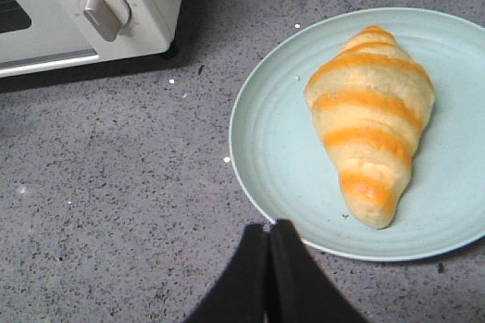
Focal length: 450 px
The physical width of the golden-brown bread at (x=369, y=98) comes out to 7 cm.
